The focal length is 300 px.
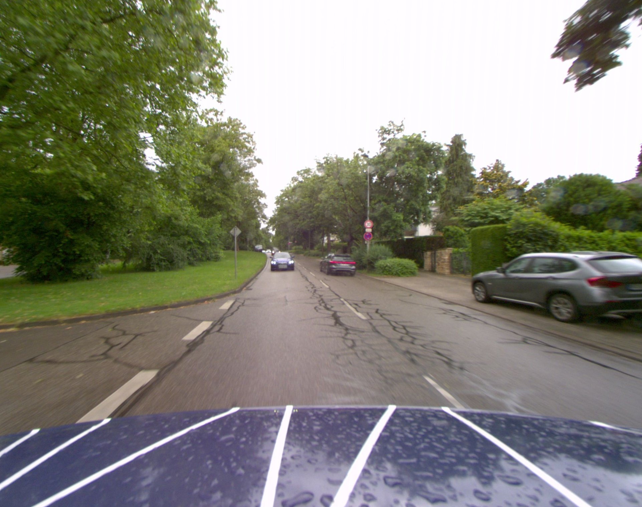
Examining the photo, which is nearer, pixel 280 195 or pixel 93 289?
pixel 93 289

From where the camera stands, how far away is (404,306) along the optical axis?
9.60m

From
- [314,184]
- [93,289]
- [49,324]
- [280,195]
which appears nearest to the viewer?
[49,324]

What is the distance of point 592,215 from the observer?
14.6 m

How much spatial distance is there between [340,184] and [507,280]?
52.1ft

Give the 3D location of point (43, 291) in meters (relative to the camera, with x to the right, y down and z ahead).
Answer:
(-11.27, 1.52, 11.18)

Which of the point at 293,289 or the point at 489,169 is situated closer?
the point at 293,289

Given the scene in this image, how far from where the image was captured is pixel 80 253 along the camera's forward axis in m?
13.6

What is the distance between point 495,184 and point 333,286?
31.7 meters

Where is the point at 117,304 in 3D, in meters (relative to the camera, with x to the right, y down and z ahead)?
(-6.10, 1.51, 8.46)

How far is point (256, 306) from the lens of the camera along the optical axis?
30.2 feet

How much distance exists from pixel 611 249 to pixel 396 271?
30.3 feet

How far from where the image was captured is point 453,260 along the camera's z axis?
1937 centimetres

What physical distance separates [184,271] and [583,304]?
20.3 m

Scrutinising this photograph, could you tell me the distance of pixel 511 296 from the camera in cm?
877

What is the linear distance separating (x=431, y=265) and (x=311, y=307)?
599 inches

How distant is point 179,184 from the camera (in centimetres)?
1269

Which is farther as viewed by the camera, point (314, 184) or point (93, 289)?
point (314, 184)

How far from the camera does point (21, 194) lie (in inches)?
491

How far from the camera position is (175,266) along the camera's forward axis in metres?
20.9

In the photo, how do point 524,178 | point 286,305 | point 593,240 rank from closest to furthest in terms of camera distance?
point 286,305 → point 593,240 → point 524,178

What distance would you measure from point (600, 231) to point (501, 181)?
1059 inches

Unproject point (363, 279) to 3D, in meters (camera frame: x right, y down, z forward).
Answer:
(2.29, 1.51, 17.92)
